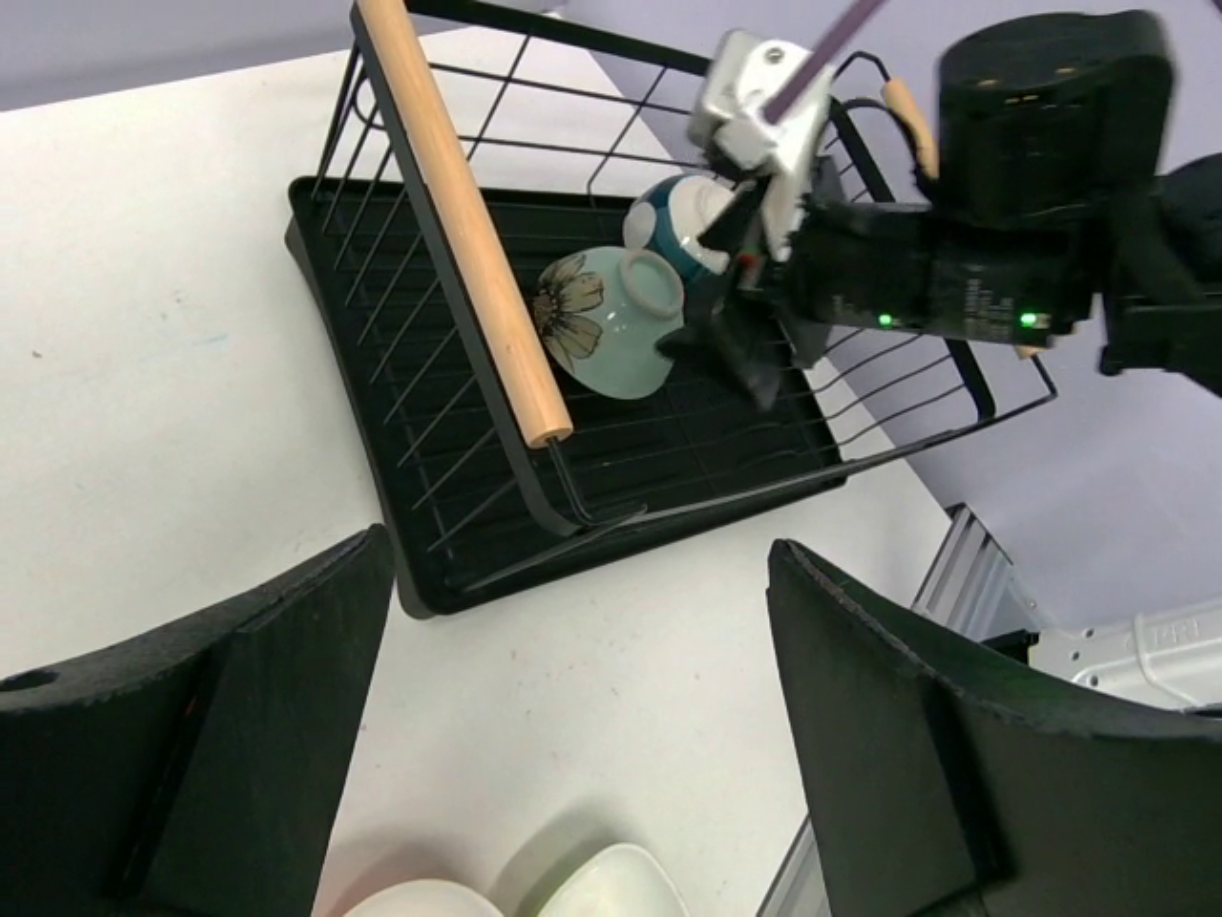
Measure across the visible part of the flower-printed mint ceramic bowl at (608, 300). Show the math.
Real span: about 10.2 cm
Edges: (607, 247), (607, 396)
Span in the image = 396 - 247 = 149 px
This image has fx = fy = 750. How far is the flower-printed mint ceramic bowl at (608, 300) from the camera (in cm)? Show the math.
Distance = focal length * real span / span in the image = 750 * 10.2 / 149 = 51.3 cm
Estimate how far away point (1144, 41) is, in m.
0.226
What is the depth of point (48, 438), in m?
0.392
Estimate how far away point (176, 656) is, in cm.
8.4
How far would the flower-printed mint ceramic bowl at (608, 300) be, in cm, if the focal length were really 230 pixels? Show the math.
Distance = focal length * real span / span in the image = 230 * 10.2 / 149 = 15.7 cm
